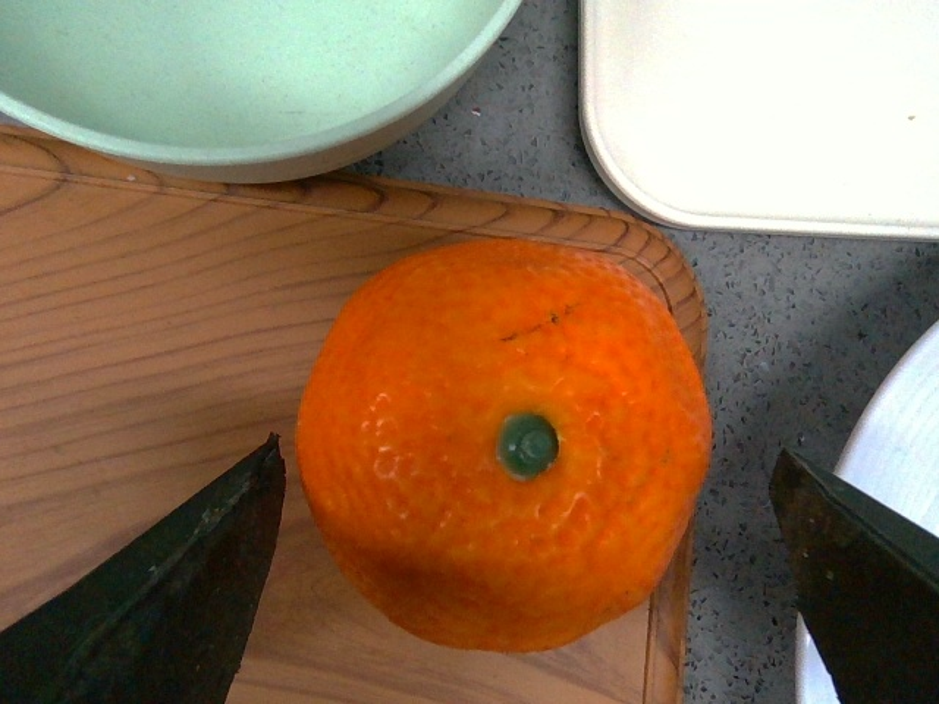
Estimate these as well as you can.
Prompt: Could you tell me the width of the orange at (499, 442)? A rough figure will do.
Response: roughly 6 centimetres

Prompt: What's the depth of the orange at (499, 442) in this frame? A rough figure will do.
Response: Around 8 centimetres.

